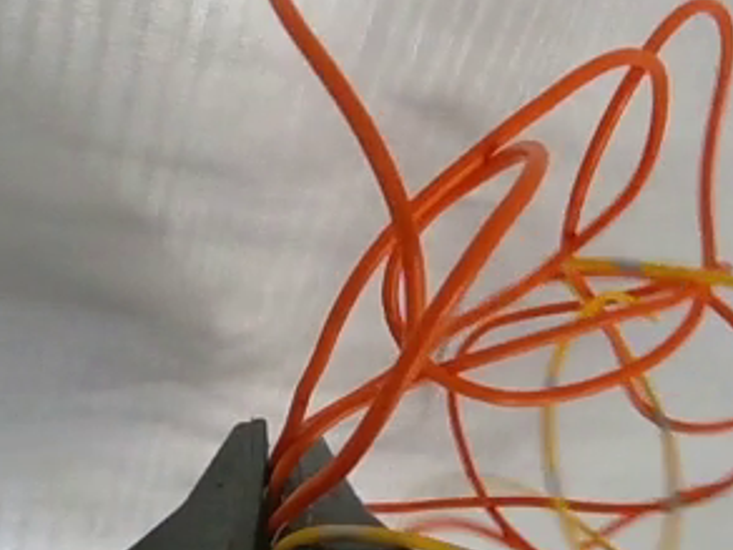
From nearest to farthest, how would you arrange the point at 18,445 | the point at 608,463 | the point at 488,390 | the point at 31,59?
the point at 31,59
the point at 18,445
the point at 488,390
the point at 608,463

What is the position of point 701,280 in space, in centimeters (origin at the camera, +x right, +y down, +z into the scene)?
(6.7, 0.1, 20.3)

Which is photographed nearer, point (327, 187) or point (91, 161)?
point (91, 161)

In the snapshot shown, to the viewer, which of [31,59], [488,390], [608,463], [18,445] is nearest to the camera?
[31,59]

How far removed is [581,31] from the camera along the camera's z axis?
0.528 ft

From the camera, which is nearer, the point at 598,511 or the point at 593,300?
the point at 593,300

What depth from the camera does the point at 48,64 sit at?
0.394ft

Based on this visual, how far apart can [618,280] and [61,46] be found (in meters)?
0.113

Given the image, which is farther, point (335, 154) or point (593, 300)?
point (593, 300)

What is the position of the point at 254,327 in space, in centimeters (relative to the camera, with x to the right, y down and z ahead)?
(-1.8, 0.8, 15.4)

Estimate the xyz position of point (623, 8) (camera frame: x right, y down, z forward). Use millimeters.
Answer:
(41, -42, 163)

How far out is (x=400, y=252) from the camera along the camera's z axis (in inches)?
5.74

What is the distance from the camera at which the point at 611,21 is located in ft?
0.536

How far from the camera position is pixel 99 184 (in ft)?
0.427

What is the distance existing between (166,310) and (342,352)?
0.035 meters

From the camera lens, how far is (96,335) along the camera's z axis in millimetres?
140

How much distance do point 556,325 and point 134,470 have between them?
0.083m

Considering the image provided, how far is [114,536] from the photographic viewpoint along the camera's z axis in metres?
0.158

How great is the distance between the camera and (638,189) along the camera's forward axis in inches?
7.24

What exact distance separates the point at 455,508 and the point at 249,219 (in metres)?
0.085

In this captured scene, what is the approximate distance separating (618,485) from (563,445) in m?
0.027

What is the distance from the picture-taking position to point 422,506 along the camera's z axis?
0.638ft

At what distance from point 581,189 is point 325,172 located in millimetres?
50
